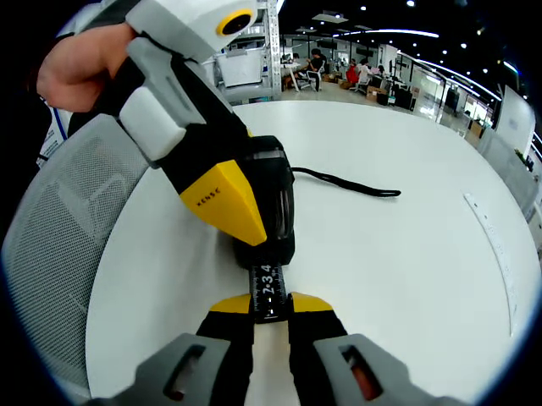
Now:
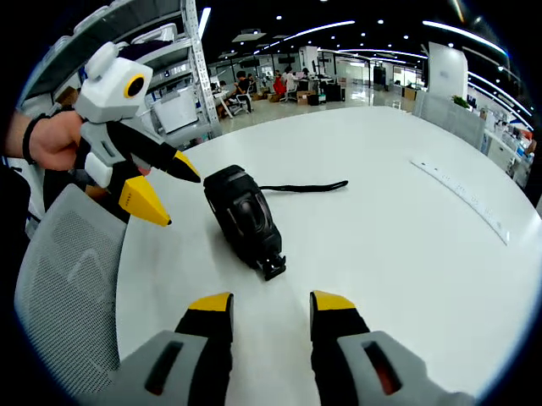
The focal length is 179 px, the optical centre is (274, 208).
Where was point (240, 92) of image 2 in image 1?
[312, 69]
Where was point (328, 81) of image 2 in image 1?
[401, 86]
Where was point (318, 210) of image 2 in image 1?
[355, 213]
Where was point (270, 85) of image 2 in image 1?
[343, 71]
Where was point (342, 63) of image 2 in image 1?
[419, 74]
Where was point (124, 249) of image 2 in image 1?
[142, 187]
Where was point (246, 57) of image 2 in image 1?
[324, 38]
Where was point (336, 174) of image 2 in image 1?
[389, 181]
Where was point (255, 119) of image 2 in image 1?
[320, 99]
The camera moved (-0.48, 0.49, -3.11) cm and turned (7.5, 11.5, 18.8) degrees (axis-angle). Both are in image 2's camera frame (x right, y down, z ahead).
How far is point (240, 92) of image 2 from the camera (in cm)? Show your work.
Same point in image 1: (312, 69)
Lens distortion: too large to triangulate
Depth ≈ 338.5 cm
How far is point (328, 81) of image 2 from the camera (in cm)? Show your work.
Same point in image 1: (401, 86)
Lens distortion: too large to triangulate
Depth ≈ 375.2 cm
